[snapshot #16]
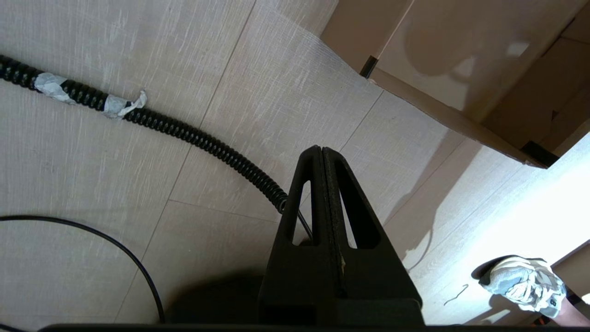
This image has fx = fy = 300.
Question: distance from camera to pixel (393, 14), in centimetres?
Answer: Maybe 23.6cm.

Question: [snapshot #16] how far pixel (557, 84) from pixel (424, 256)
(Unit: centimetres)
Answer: Close to 45.3cm.

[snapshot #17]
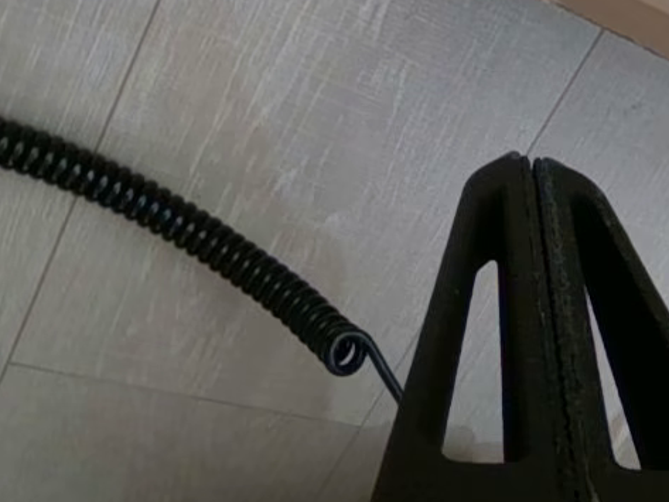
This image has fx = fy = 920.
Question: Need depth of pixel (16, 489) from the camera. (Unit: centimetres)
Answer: About 51.9cm from the camera.

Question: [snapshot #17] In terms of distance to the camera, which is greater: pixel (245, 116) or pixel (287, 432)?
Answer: I think pixel (287, 432).

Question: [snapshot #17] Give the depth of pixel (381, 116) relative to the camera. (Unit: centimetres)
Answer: Maybe 44.1cm.

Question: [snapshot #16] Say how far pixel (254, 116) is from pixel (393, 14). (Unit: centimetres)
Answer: The distance is about 20.1cm.

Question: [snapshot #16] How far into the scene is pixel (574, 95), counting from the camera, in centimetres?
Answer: About 37.5cm.

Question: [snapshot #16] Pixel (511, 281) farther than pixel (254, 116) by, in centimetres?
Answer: Around 40.6cm deeper.

